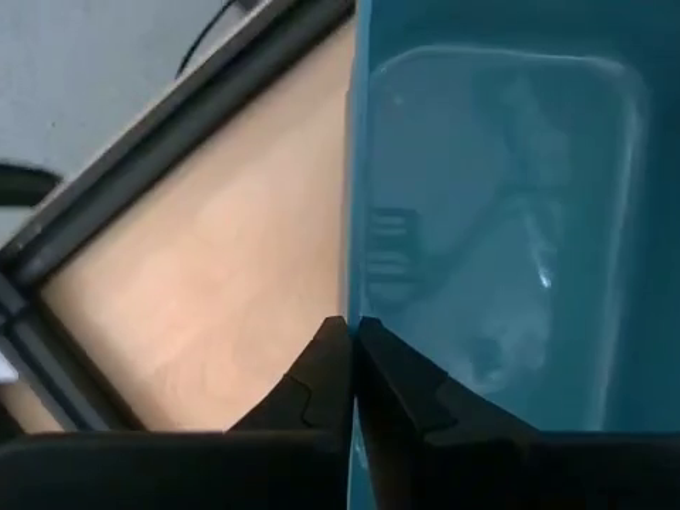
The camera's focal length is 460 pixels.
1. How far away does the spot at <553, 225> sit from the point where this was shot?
It's roughly 7.1 inches from the lens.
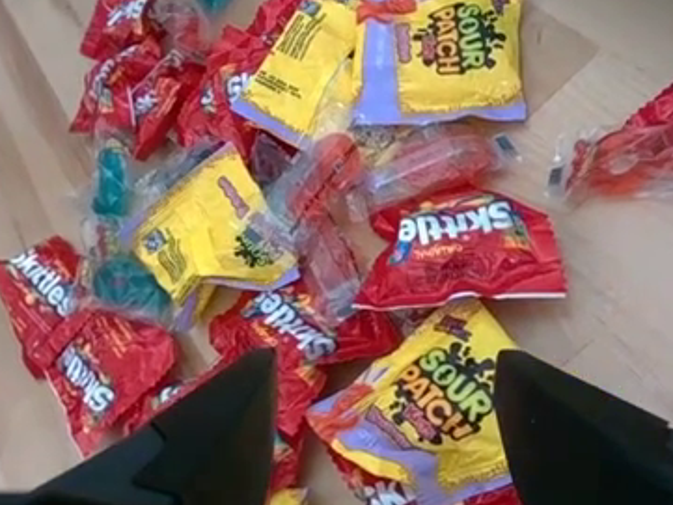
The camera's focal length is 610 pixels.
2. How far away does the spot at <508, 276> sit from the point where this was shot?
It's roughly 9.1 inches from the lens.
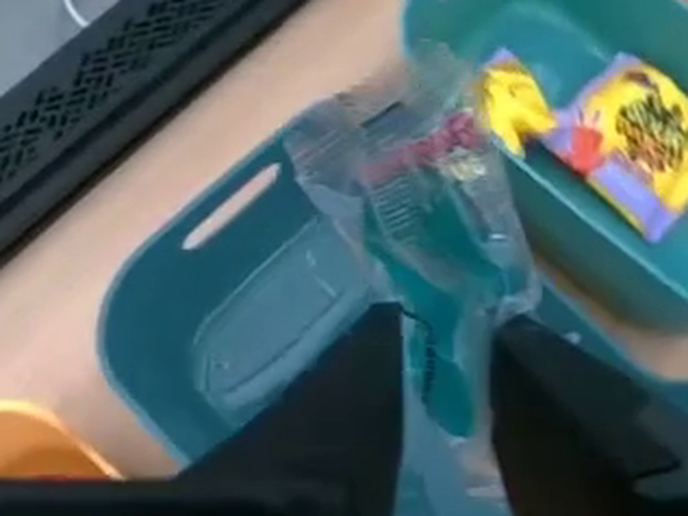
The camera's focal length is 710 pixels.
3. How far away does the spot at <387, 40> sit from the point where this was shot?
It's roughly 14.2 inches from the lens.
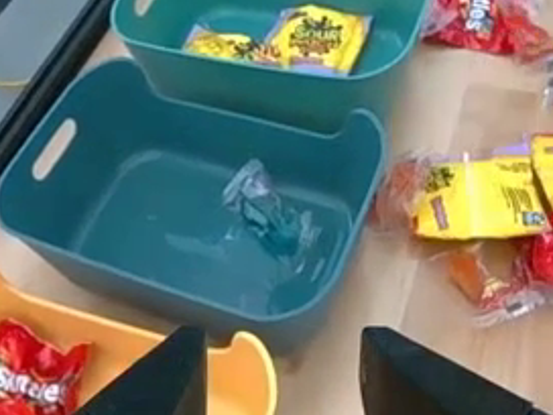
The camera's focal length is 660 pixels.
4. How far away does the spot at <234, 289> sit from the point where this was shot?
It's roughly 15.9 inches from the lens.
